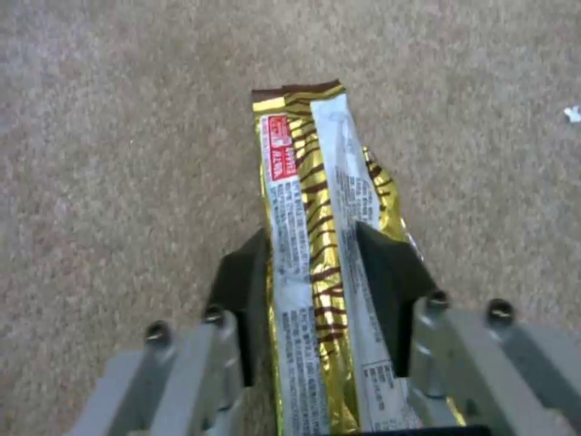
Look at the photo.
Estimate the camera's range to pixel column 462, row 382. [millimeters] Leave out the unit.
64
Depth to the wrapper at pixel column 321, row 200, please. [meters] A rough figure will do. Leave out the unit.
0.13
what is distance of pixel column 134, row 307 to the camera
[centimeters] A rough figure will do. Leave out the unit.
12
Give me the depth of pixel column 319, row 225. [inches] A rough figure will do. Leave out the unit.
5
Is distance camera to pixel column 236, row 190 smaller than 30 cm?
Yep.
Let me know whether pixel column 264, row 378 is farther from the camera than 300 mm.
Nope.
